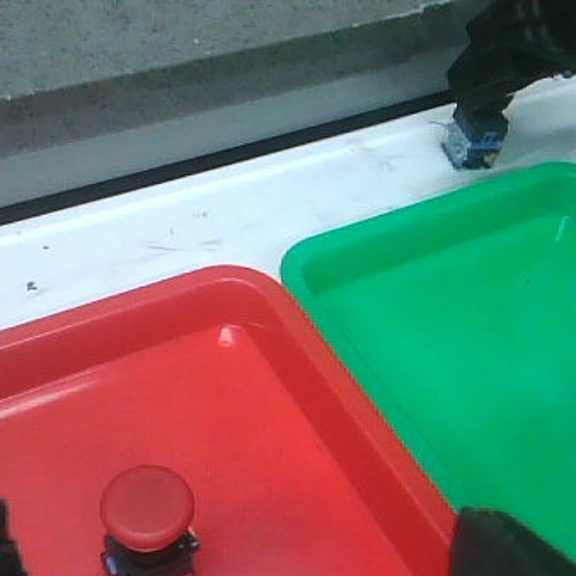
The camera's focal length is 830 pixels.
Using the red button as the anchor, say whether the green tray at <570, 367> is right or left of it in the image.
Right
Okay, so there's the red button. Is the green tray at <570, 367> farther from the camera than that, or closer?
Farther
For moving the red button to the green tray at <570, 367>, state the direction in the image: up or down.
Up
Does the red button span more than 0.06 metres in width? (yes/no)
No
